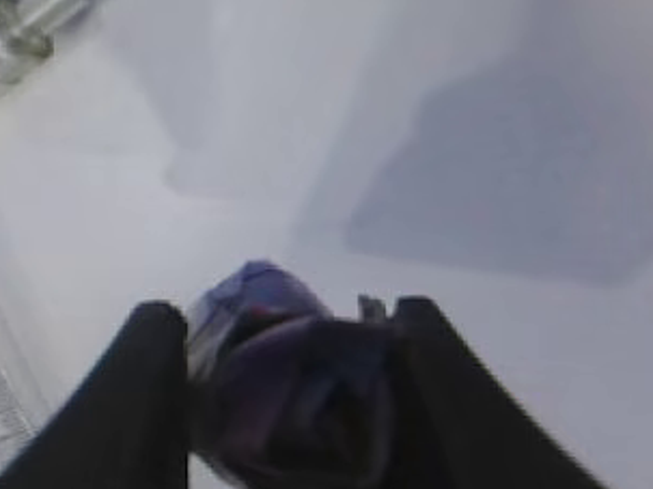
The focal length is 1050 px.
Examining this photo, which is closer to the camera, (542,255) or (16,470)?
(16,470)

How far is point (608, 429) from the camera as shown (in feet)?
0.569

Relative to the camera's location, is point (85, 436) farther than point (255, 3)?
No

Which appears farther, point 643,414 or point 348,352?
point 643,414

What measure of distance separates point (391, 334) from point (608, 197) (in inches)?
2.29

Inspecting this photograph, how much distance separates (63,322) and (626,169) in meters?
0.091

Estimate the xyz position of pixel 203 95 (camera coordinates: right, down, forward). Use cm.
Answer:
(-1.8, -2.1, 15.1)

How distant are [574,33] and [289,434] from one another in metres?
0.070

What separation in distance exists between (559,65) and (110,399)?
3.14 inches

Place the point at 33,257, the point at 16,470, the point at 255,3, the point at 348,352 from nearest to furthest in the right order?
the point at 16,470 → the point at 348,352 → the point at 255,3 → the point at 33,257

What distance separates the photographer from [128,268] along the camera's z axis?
0.167 m

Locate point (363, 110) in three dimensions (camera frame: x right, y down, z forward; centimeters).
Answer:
(0.5, -1.9, 15.0)

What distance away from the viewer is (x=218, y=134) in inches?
6.05

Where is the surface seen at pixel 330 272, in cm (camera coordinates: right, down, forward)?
(0.1, 0.4, 16.4)

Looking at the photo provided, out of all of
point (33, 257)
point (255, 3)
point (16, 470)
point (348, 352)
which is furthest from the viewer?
point (33, 257)

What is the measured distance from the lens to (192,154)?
0.511 feet

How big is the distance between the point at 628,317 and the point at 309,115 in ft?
0.187

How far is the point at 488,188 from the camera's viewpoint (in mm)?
154

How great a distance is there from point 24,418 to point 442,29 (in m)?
0.095

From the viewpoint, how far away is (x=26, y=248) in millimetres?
167

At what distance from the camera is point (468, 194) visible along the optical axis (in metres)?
0.155

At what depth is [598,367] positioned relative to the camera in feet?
0.551

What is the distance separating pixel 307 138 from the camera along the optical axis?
153 millimetres
